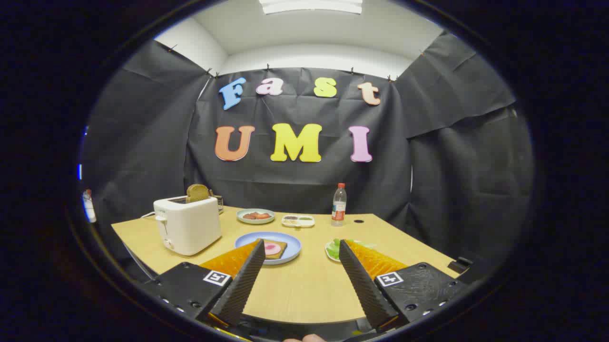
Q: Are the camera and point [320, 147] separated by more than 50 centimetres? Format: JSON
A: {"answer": true}
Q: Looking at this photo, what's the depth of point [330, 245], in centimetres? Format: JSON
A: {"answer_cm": 45.3}
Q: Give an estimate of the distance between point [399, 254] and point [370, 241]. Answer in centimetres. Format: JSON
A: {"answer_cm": 15.5}
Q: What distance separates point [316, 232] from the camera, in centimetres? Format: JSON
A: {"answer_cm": 60.1}
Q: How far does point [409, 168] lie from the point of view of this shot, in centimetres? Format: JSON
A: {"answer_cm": 99.6}
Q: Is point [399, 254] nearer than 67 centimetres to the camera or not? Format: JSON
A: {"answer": true}
